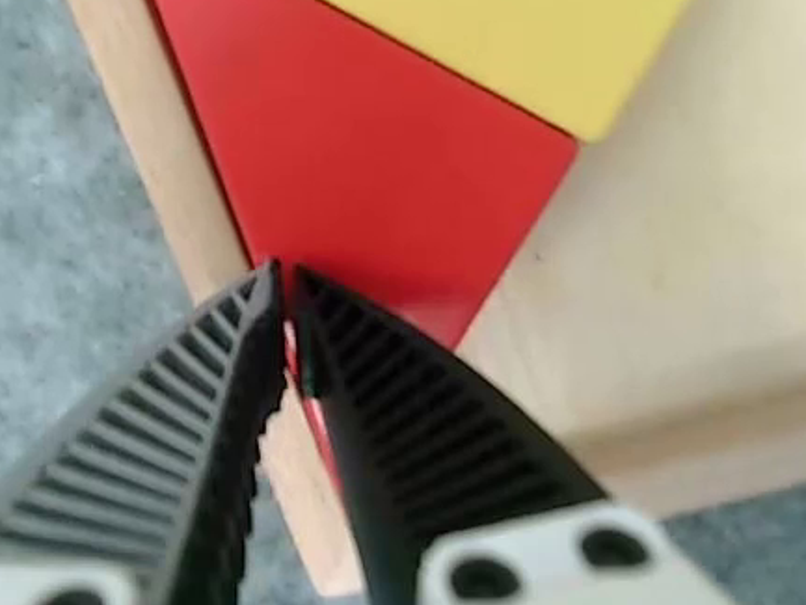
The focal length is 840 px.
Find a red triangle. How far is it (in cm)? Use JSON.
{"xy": [371, 170], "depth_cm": 11.6}
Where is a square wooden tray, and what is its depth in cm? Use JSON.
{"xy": [732, 306], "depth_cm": 13.1}
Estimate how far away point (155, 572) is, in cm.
7.5
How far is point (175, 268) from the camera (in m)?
0.131
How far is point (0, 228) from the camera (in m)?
0.130
